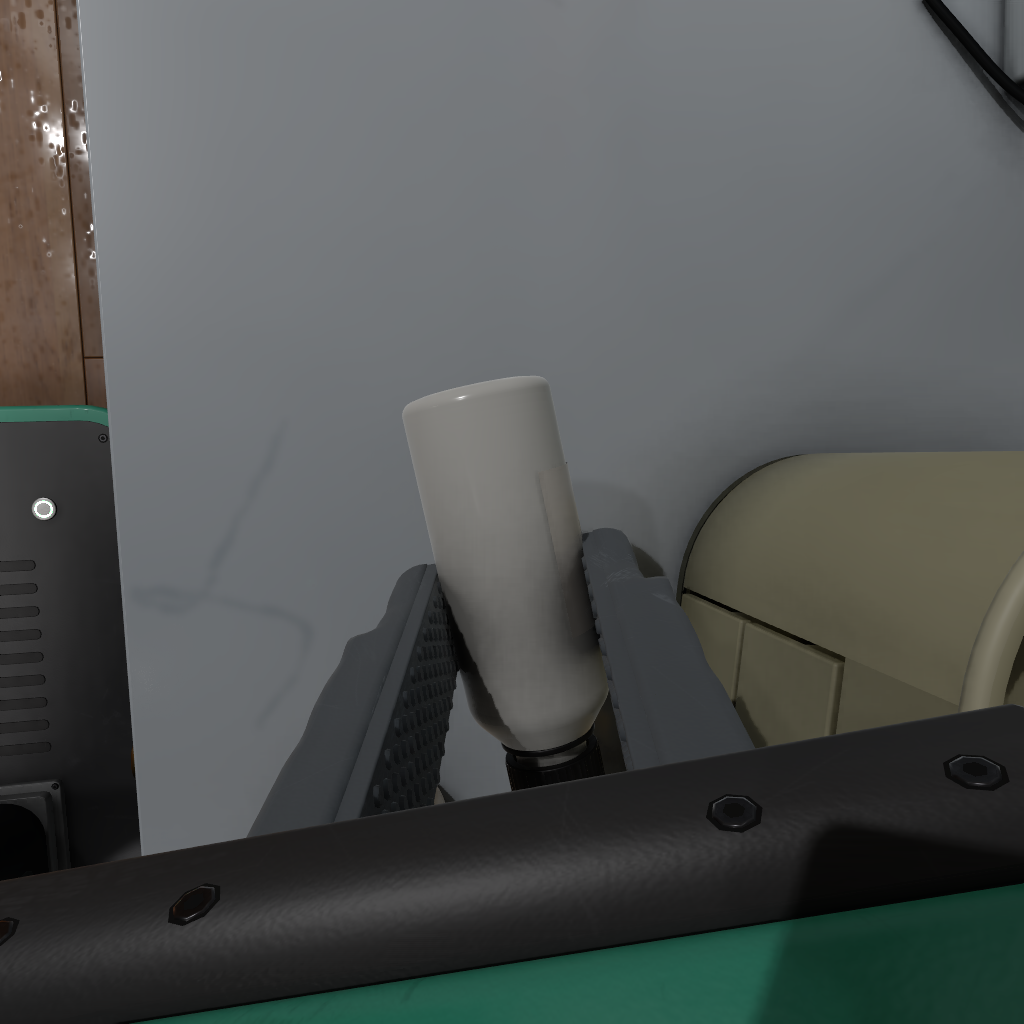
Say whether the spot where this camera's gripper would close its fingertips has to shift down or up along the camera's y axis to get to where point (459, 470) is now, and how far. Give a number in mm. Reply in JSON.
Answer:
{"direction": "up", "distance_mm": 29}

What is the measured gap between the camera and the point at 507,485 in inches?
6.21

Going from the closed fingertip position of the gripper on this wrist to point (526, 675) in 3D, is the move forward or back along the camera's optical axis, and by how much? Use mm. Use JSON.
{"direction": "back", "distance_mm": 23}

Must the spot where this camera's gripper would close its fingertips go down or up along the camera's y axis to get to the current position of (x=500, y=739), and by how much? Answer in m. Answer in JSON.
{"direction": "down", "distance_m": 0.034}

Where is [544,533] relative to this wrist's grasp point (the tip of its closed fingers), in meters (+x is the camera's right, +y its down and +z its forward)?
(0.005, -0.015, -0.024)

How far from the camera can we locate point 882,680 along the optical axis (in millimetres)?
152

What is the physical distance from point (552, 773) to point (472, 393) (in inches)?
3.56

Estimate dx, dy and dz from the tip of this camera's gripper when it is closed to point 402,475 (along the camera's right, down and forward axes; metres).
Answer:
(-0.039, -0.032, 0.057)

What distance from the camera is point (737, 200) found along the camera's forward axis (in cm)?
25.5

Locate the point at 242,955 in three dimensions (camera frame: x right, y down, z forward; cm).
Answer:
(-2.3, 3.7, 6.0)

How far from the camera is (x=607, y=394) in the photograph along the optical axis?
252mm

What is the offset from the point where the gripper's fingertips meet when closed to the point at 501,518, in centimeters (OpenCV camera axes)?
(-0.4, -1.9, -2.7)

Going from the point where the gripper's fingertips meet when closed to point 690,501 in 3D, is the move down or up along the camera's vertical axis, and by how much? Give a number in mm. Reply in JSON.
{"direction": "up", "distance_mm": 24}

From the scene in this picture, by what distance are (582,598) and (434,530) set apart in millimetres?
38

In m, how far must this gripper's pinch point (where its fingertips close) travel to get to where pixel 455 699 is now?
0.083

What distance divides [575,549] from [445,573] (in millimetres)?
31

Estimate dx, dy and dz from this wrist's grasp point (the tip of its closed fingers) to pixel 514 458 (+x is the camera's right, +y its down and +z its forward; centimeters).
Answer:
(-0.1, -3.2, -2.7)

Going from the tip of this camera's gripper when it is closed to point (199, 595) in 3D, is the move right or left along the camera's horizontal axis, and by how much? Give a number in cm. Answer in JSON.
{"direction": "left", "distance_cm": 10.3}

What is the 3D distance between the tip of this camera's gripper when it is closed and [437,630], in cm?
3.2

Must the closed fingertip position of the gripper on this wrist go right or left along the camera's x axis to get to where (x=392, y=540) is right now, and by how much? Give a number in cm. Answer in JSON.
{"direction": "left", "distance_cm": 4.2}
